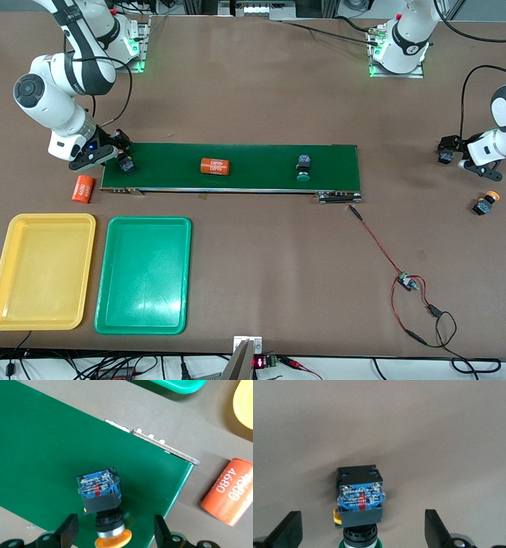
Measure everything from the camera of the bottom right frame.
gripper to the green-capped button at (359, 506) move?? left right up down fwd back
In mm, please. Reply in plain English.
3 millimeters to the left, 9 millimeters up and 3 millimeters back.

